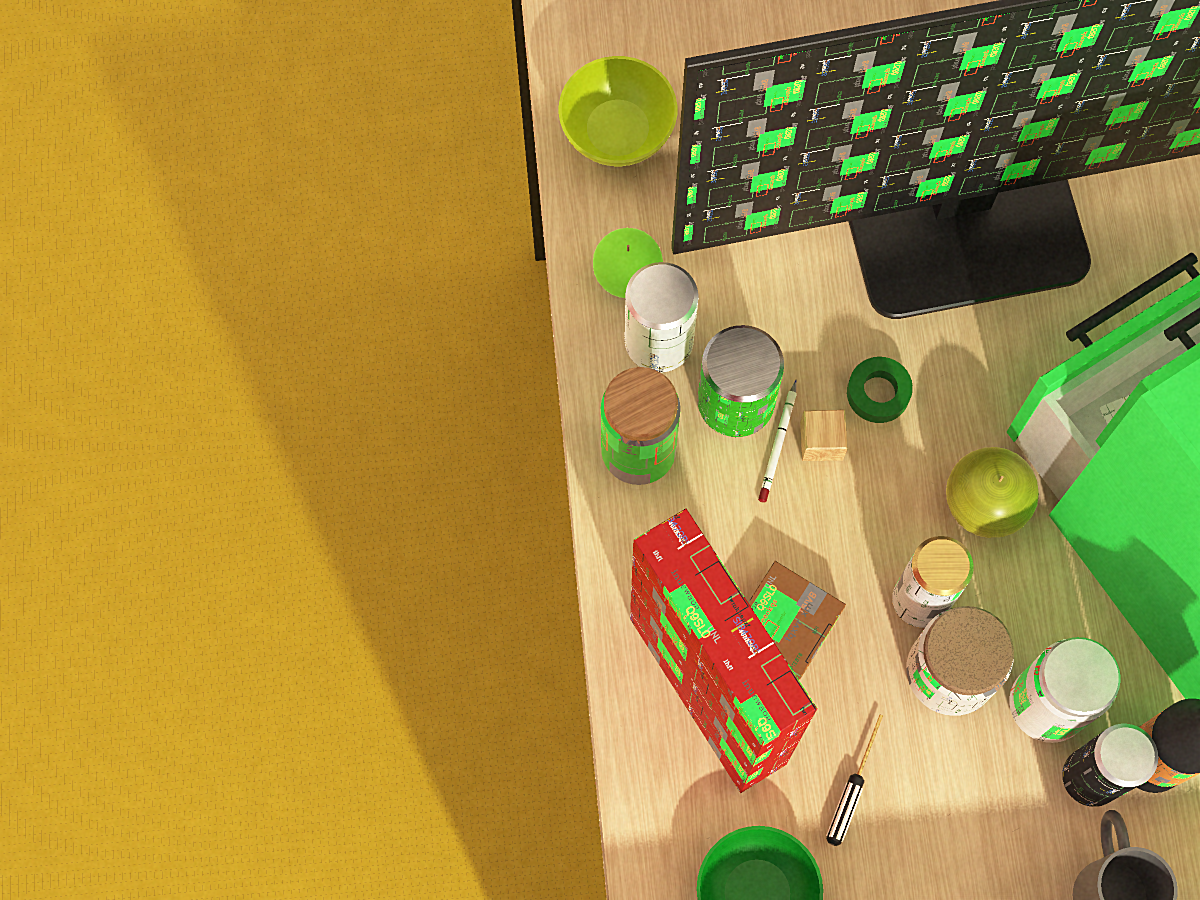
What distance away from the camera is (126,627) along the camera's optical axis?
2720 millimetres

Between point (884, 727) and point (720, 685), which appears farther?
point (884, 727)

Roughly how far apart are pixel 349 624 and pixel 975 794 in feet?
3.791

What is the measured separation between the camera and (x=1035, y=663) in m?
1.712

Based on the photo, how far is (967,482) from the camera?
1.803 m

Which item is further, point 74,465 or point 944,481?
point 74,465

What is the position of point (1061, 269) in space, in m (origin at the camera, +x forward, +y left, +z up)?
(1.929, -0.446, 0.174)

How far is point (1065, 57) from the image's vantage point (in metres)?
1.639

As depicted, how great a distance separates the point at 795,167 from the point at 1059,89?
232 mm

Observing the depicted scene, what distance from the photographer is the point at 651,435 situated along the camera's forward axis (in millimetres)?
1740

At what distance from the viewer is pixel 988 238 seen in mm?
1939

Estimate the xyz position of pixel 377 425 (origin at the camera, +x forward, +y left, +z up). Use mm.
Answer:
(2806, 313, 34)

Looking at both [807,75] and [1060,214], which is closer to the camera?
[807,75]

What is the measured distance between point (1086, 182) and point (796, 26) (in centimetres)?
33.0

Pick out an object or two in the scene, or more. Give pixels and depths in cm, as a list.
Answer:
- can (739, 380): 179.0 cm
- jar (960, 660): 172.2 cm

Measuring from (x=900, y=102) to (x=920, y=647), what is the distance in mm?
470

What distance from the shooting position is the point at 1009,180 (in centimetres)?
186.2

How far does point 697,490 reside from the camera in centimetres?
187.4
